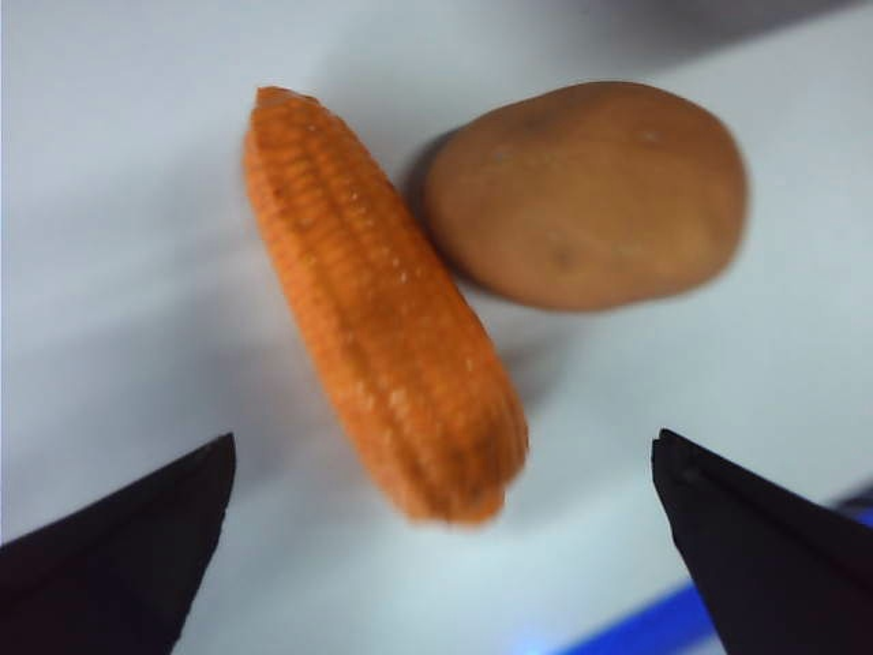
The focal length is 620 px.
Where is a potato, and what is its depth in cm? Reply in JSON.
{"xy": [585, 191], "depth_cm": 15.5}
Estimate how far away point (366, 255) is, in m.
0.156
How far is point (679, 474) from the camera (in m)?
0.119
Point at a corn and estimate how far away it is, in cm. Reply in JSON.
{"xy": [381, 300], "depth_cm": 15.4}
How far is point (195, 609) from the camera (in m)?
0.196
